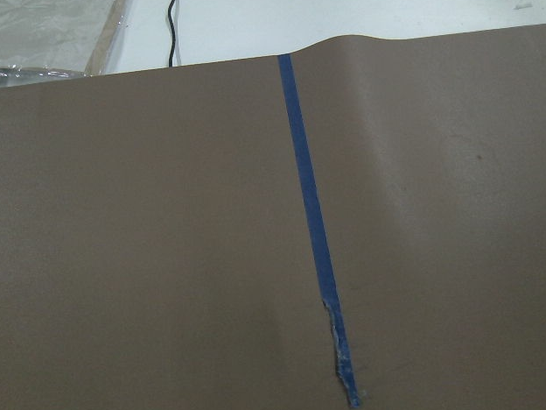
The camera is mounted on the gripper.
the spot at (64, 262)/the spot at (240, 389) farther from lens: The spot at (64, 262)
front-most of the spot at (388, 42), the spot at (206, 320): The spot at (206, 320)
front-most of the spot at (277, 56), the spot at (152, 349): The spot at (152, 349)
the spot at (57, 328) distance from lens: 244 millimetres
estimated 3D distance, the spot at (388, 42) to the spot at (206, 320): 257 millimetres
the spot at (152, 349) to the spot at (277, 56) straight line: 237 millimetres
